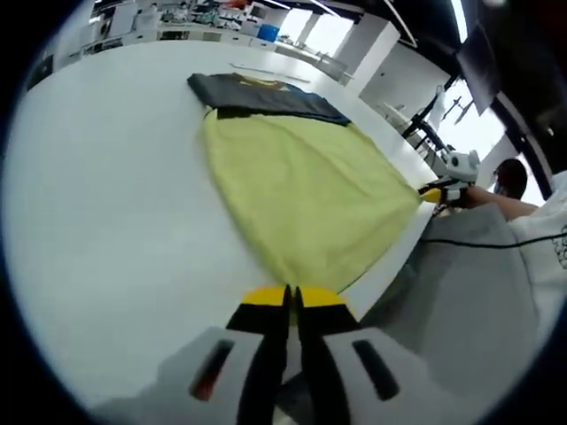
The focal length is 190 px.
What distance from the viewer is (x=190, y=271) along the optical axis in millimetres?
106

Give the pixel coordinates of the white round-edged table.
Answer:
(106, 195)

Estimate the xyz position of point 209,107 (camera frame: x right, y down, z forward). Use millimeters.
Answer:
(-108, -133, 206)

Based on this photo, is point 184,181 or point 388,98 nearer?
point 184,181

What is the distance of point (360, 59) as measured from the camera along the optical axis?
10.124 feet

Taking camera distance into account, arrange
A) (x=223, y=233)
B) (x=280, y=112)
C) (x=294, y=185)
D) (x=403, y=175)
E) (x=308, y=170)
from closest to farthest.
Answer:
(x=223, y=233) < (x=294, y=185) < (x=308, y=170) < (x=280, y=112) < (x=403, y=175)

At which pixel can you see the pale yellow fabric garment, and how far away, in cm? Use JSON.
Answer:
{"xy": [301, 181], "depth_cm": 19.9}

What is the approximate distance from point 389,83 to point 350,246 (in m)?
5.668

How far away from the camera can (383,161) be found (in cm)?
35.7

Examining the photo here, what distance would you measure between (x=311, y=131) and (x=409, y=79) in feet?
17.976

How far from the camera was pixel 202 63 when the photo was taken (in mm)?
344

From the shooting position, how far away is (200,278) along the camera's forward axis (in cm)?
10.7

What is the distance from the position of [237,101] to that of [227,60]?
358 mm

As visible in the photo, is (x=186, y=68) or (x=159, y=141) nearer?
(x=159, y=141)

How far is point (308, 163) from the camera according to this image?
225mm

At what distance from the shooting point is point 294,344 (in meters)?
0.104

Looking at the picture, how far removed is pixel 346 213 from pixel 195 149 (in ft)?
0.577

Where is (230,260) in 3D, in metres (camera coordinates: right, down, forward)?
(-0.042, 0.038, 0.123)

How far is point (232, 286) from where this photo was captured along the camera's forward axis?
0.371 ft
